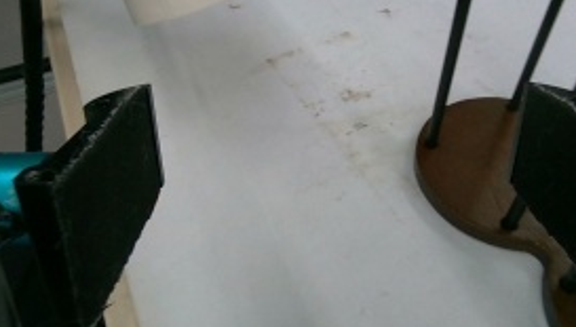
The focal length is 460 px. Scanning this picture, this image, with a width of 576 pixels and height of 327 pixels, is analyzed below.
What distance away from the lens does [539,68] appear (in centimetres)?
32.9

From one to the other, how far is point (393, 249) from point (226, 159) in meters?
0.117

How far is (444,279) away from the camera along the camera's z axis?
0.752 ft

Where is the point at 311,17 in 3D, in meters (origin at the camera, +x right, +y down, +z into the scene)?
(0.020, -0.127, 0.393)

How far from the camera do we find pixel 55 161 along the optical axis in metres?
0.074

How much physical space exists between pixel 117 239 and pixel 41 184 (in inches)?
0.93

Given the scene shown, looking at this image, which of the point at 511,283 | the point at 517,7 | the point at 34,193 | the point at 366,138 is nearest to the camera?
the point at 34,193

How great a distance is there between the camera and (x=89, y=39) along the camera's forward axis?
1.299 ft

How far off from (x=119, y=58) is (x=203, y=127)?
119 millimetres

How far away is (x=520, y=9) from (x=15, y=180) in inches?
16.42

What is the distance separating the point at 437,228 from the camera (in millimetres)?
247

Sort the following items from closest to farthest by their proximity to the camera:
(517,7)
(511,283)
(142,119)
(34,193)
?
(34,193)
(142,119)
(511,283)
(517,7)

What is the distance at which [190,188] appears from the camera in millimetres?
278

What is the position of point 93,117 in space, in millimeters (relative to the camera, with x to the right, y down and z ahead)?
(-37, -9, 89)

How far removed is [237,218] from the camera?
262mm

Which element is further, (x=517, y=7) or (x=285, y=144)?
(x=517, y=7)

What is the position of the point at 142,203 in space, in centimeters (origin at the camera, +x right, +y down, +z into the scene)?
(-3.1, 0.9, 10.1)

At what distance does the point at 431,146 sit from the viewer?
26.9cm

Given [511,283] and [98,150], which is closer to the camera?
[98,150]

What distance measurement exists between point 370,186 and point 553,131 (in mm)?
179

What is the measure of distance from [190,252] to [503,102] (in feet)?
0.701

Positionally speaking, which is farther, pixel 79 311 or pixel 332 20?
pixel 332 20

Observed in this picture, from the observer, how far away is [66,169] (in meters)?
0.072
